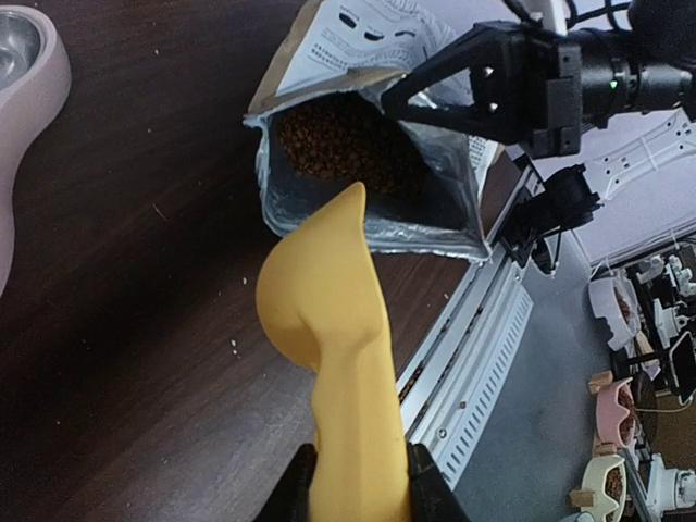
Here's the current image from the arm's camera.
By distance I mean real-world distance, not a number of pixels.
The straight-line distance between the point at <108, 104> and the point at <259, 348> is 10.1 in.
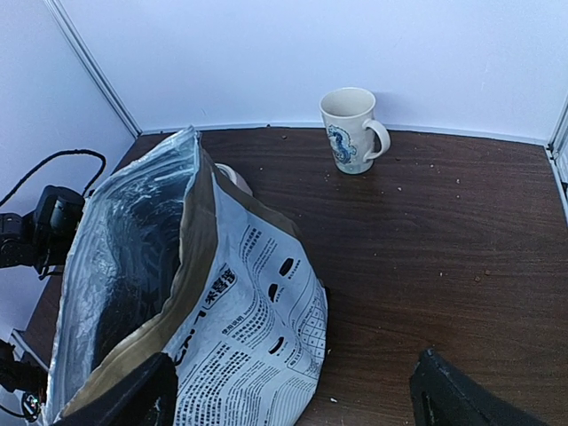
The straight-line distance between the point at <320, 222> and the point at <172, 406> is 17.2 in.
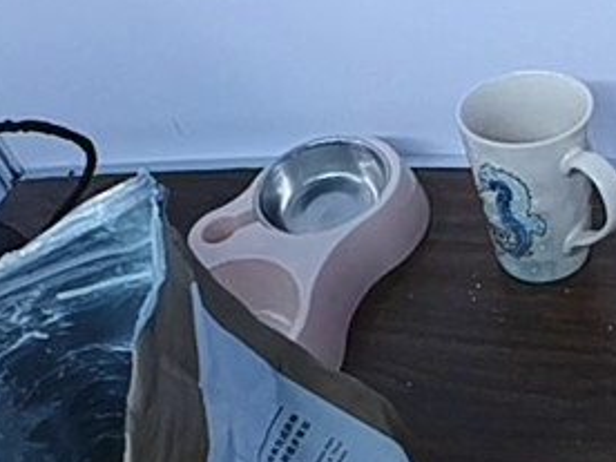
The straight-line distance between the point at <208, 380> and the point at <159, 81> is 25.2 in.
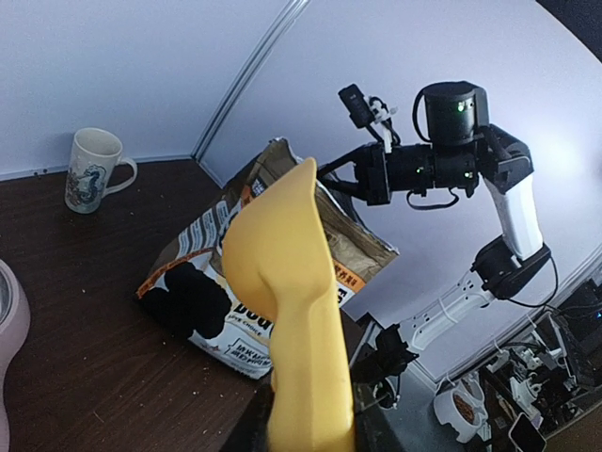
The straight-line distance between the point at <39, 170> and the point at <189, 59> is 16.5 in.
